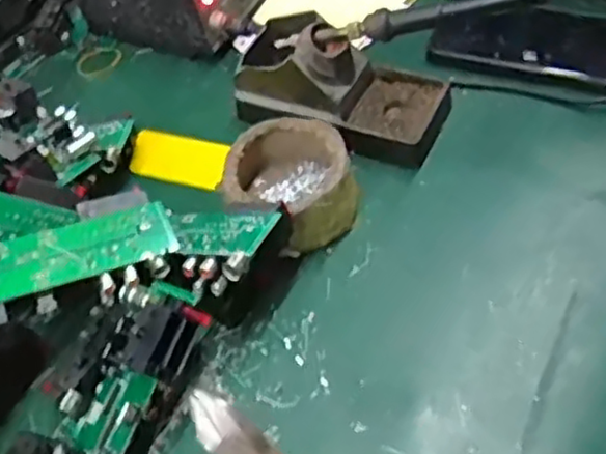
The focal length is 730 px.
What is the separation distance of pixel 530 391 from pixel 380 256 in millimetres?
121

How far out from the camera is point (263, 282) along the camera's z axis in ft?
1.56

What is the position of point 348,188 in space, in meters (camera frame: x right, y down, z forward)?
(0.029, -0.026, 0.466)

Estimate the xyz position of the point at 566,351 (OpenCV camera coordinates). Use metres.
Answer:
(0.147, 0.068, 0.420)

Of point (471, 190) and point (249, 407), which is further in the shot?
point (471, 190)

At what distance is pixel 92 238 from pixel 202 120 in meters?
0.19

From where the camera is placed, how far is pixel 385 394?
422mm

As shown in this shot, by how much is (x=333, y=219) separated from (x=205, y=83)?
0.20m

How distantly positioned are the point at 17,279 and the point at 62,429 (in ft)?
0.31

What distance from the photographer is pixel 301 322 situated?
1.486ft

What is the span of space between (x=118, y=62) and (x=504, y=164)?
0.34m

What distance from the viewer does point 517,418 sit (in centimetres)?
40.1

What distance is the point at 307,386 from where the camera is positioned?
1.409 feet

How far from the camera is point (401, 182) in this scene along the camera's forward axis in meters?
0.51

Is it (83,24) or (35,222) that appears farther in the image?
(83,24)

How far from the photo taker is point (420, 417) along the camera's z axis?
1.343 feet

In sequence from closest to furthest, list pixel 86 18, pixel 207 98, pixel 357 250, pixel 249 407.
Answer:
1. pixel 249 407
2. pixel 357 250
3. pixel 207 98
4. pixel 86 18

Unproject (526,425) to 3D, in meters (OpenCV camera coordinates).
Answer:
(0.116, 0.102, 0.397)

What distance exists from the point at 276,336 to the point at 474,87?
0.807ft

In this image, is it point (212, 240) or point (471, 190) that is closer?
point (212, 240)

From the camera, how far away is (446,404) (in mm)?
411

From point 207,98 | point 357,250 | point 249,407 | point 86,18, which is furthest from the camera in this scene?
point 86,18

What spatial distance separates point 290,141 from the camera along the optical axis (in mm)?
501
